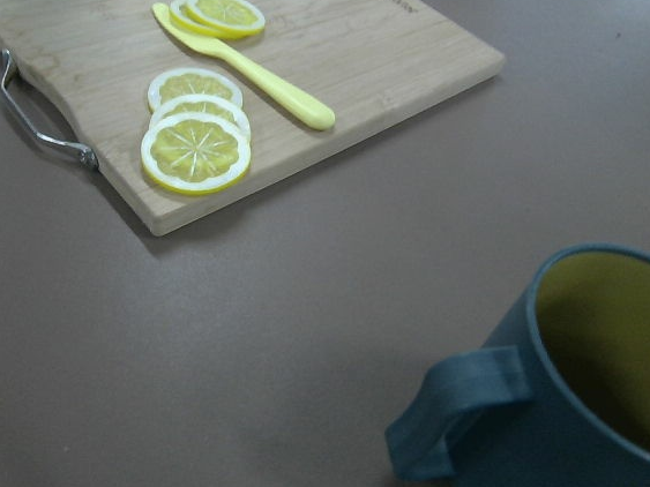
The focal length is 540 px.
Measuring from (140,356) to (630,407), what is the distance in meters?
0.21

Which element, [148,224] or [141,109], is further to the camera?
[141,109]

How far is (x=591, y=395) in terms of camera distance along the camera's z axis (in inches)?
9.28

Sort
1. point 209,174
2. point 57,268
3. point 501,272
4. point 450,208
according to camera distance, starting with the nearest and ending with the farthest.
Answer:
point 57,268
point 209,174
point 501,272
point 450,208

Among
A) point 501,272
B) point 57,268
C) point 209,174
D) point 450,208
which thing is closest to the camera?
point 57,268

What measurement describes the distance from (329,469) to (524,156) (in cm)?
26.8

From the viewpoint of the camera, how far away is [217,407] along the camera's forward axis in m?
0.23

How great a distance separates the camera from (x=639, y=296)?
20.5cm

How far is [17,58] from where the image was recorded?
12.87 inches

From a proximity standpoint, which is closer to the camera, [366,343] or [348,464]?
[348,464]

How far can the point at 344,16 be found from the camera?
437mm

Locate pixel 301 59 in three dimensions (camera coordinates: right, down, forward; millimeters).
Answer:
(-17, -132, 383)

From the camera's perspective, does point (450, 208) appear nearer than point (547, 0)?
Yes

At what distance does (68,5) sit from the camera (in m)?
0.37

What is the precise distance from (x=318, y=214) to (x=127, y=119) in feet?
0.41

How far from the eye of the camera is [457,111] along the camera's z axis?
40.9 centimetres

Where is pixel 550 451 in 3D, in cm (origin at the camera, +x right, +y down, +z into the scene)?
(7.0, 6.5, 16.9)

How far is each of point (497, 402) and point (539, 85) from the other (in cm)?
36.9

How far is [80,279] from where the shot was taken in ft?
0.84

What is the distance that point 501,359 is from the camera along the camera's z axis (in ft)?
0.56

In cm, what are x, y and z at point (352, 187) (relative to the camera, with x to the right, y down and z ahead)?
(1.7, -3.5, 33.3)

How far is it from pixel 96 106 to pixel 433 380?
24.9 cm

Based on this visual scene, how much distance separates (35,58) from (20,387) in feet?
0.70
